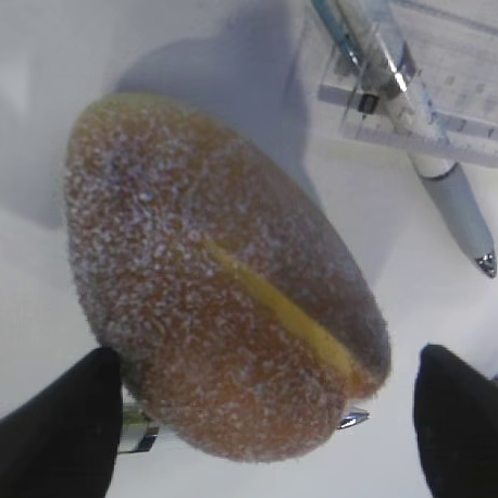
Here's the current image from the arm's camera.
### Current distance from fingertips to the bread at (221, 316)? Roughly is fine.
I'd put it at 27 mm.

